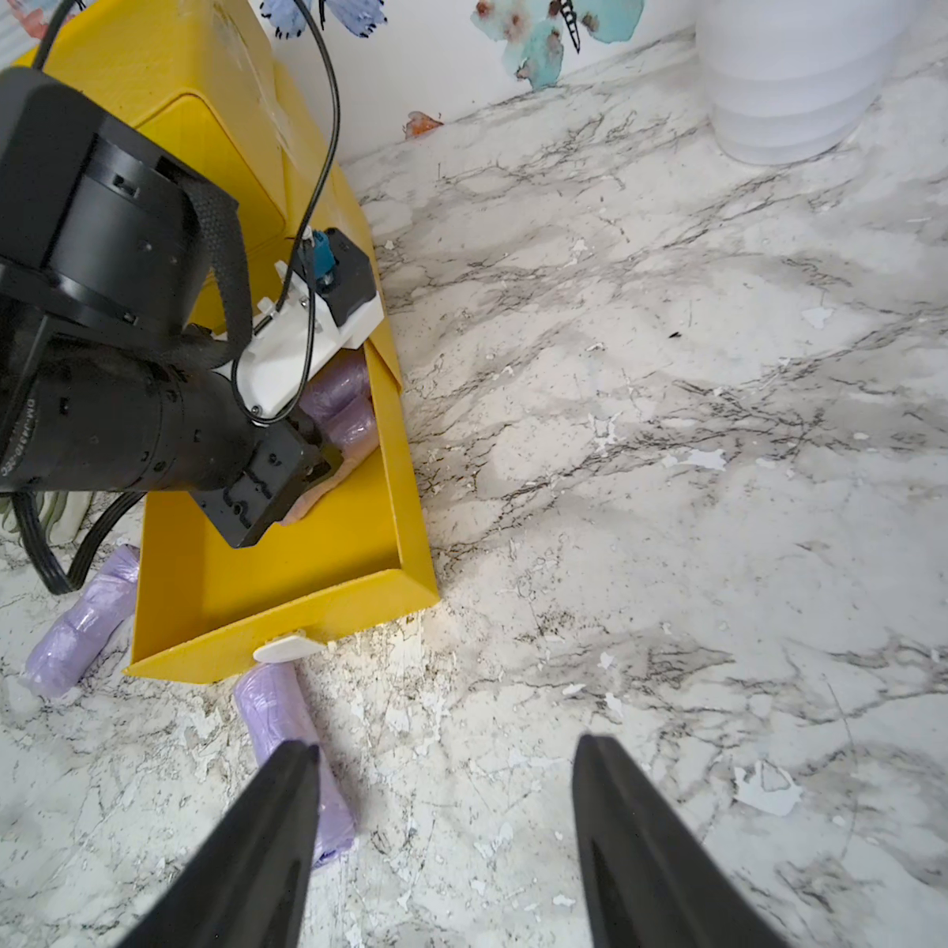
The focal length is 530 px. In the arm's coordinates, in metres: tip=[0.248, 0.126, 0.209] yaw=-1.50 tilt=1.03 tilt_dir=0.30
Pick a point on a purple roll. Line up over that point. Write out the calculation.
Purple roll: at (272, 705)
Where the gripper would land: (584, 793)
Gap right in the picture: about -0.167 m
Gap up in the picture: about 0.040 m
Picture right, in the arm's axes = (cos(yaw), sin(yaw)) = (cos(-1.50), sin(-1.50)) = (0.071, -0.997)
Picture up, in the arm's axes = (-sin(yaw), cos(yaw)) = (0.997, 0.071)
Move = gap right * picture right + gap up * picture up = -0.167 * (0.071, -0.997) + 0.040 * (0.997, 0.071) = (0.028, 0.169) m
Target = tip + move = (0.248, 0.126) + (0.028, 0.169) = (0.276, 0.295) m
Length of the move = sqrt(0.028^2 + 0.169^2) = 0.171 m
Lined up before the move (within 0.02 m)? 0.171 >= 0.02, so no
